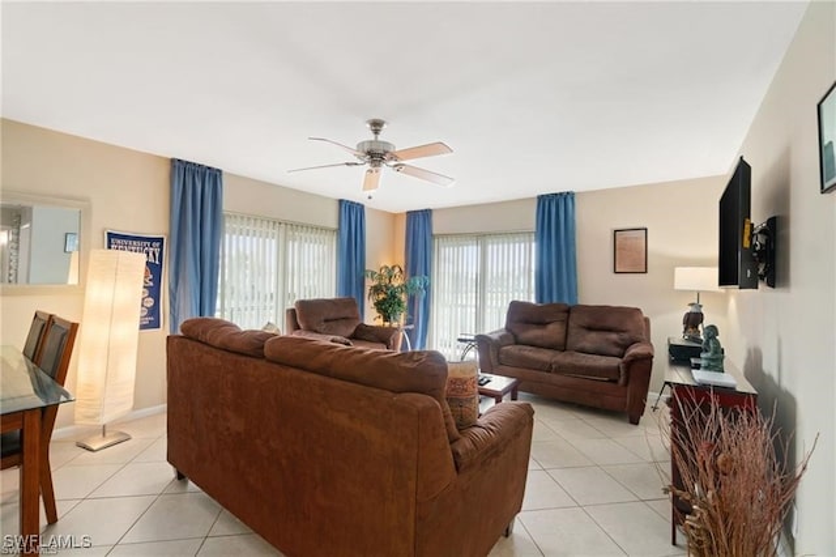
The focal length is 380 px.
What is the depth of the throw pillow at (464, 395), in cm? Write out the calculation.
Edge pixels: (460, 361), (463, 429)
True span ≈ 31.1 cm
Apparent span = √((463 - 460)² + (429 - 361)²) = 68 px
Depth = focal length · true span / apparent span = 380 · 31.1 / 68 = 173.8 cm
